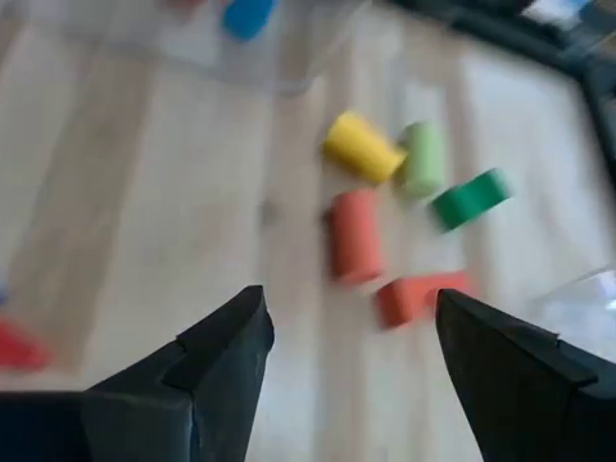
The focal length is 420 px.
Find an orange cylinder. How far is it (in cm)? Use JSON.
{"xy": [357, 245], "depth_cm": 29.0}
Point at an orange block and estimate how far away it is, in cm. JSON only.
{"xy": [408, 294], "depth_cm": 28.2}
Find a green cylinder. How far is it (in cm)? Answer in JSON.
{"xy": [422, 143], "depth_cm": 35.0}
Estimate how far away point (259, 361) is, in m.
0.10
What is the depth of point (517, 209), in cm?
40.4
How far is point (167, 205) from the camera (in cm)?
27.3
